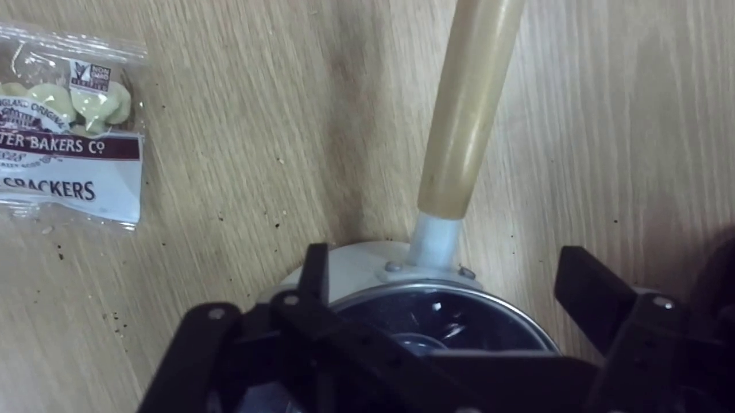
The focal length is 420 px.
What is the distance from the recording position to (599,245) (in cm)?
28.6

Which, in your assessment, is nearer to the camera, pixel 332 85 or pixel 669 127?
pixel 332 85

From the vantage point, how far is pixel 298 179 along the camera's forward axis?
0.799 ft

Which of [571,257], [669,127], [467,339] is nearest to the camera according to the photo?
[571,257]

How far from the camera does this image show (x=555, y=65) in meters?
0.26

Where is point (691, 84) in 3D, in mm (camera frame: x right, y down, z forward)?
(212, -82, 277)

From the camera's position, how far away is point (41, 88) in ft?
0.67

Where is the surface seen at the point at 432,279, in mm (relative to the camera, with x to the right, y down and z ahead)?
(27, 29, 172)

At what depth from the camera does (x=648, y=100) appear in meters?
0.27

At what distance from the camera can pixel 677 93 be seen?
276 millimetres

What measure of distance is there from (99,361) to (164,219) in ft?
0.30

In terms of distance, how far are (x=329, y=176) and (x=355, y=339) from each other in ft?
0.54

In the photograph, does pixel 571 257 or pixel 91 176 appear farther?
pixel 91 176

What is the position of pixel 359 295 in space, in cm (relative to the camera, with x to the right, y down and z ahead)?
(-0.3, 3.4, 16.4)

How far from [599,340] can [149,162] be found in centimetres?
22.4

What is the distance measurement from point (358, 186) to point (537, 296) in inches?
5.71

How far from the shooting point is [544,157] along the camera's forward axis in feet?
0.88

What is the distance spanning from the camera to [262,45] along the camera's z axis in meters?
0.23

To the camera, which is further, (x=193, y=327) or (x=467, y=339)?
(x=467, y=339)

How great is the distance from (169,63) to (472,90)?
0.16 meters

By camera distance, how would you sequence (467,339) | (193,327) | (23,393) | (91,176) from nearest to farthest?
(193,327) → (467,339) → (91,176) → (23,393)

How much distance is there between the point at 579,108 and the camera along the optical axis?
266 mm

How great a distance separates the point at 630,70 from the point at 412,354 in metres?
0.27
